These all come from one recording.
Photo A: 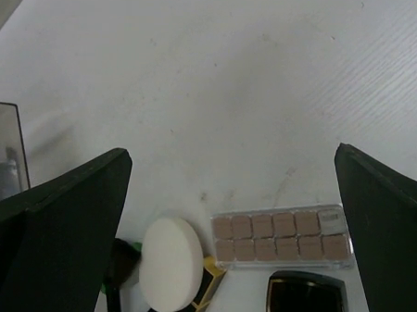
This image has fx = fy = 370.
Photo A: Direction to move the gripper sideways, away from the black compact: left.
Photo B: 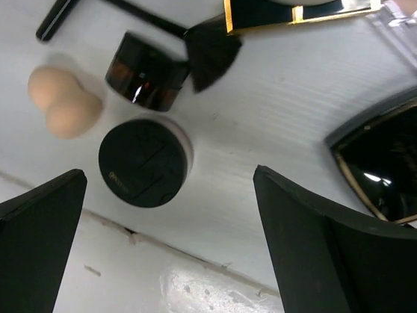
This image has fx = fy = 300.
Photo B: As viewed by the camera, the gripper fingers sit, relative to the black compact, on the right.
